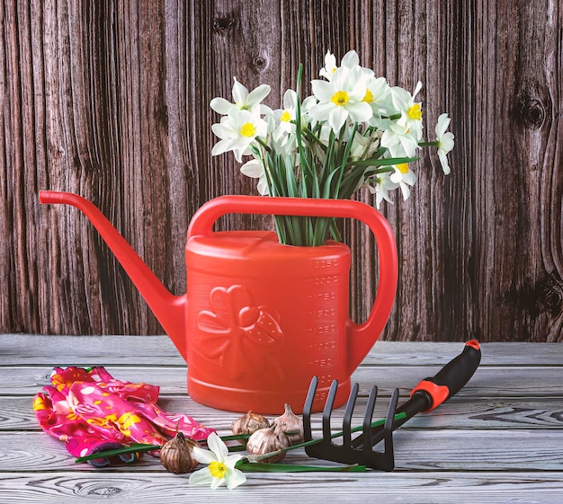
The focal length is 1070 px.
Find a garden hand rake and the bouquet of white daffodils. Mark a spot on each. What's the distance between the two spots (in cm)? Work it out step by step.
Garden hand rake: at (393, 417), depth ≈ 92.1 cm
Bouquet of white daffodils: at (327, 140), depth ≈ 106.6 cm
Gap in the image plane ≈ 25.8 cm
Depth gap = 106.6 - 92.1 = 14.5 cm
Straight-line distance = √(gap in the image plane² + depth gap²) = √(25.8² + 14.5²) = 29.6 cm
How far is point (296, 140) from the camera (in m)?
1.060
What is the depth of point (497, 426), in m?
1.020
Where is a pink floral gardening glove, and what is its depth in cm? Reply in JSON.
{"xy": [107, 413], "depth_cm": 100.6}
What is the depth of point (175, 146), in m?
1.293
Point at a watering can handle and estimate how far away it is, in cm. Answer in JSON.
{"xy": [321, 210], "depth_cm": 103.0}
